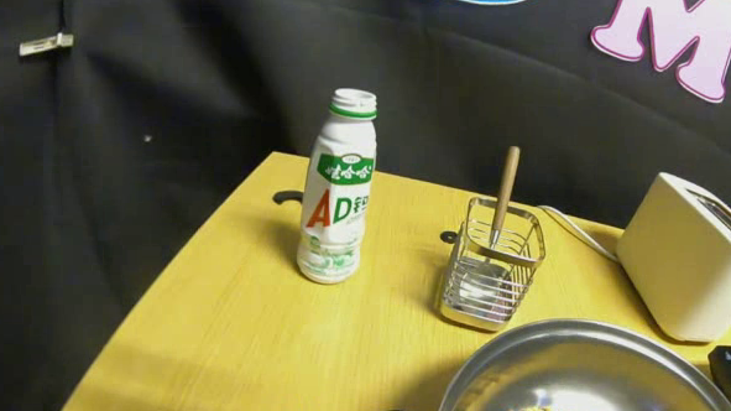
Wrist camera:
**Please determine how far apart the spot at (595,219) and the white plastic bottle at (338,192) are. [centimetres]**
66.1

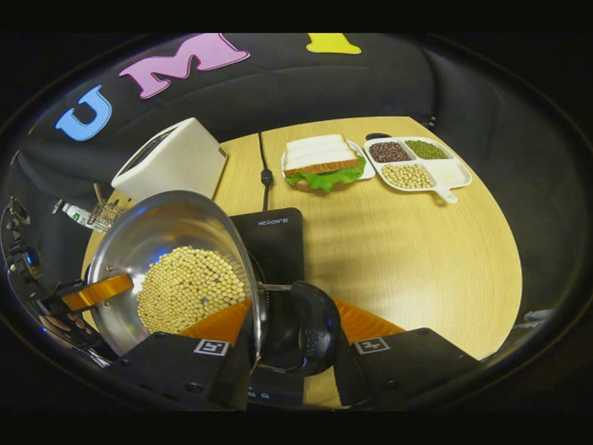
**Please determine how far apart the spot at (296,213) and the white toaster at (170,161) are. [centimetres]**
19.6

